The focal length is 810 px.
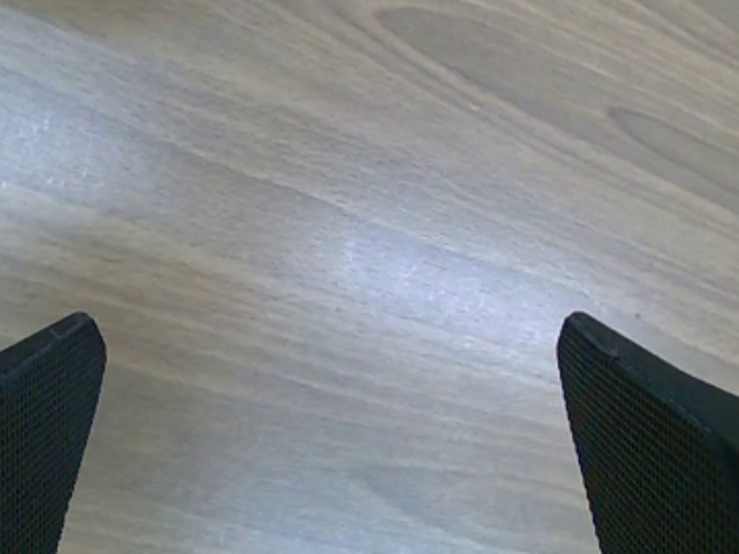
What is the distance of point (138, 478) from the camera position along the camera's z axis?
242 mm

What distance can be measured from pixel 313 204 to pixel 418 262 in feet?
0.13

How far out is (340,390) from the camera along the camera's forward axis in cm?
26.3

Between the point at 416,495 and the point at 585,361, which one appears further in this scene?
the point at 416,495

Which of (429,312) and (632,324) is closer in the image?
(429,312)

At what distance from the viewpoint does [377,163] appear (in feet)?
0.86

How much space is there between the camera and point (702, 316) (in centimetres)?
31.3

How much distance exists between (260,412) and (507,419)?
88 millimetres

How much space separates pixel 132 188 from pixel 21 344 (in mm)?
116

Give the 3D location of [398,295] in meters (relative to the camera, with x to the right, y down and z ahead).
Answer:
(0.009, 0.006, 0.268)

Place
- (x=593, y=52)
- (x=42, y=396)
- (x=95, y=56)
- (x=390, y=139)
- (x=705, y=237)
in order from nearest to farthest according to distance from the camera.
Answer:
(x=42, y=396)
(x=95, y=56)
(x=390, y=139)
(x=593, y=52)
(x=705, y=237)

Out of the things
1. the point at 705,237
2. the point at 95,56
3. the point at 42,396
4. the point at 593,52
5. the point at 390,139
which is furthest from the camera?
the point at 705,237

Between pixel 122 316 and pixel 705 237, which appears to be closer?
pixel 122 316

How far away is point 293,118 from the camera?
0.25 meters

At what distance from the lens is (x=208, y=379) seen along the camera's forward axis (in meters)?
0.25

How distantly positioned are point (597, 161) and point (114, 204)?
170 millimetres

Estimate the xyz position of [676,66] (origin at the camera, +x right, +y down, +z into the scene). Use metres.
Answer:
(0.117, -0.080, 0.303)

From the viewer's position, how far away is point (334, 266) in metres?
0.26

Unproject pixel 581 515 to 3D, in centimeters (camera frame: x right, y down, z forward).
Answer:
(7.7, 8.7, 29.8)

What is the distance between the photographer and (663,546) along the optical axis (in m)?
0.10

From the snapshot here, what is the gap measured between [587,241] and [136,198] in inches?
6.24

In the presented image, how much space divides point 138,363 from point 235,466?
0.145 ft

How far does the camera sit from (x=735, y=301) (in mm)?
318
